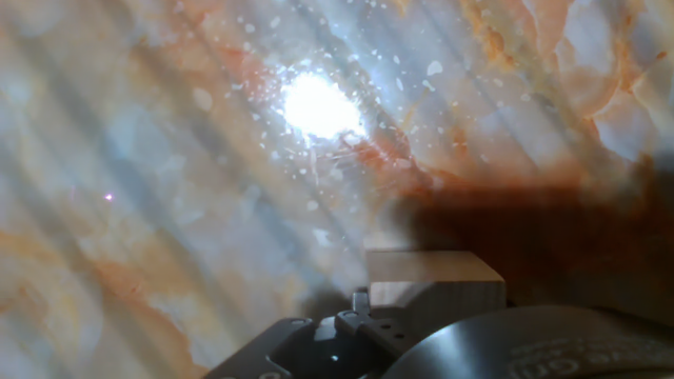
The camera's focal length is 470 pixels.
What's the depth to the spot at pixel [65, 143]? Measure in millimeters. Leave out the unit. 229
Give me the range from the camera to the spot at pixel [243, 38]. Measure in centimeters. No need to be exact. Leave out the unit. 22
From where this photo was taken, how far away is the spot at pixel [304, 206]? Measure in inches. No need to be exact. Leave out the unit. 9
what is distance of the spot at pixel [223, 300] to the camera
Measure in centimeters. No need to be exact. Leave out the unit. 23
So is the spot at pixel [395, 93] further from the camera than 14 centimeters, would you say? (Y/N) Y.
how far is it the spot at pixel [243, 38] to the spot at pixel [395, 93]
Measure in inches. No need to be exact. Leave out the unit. 3
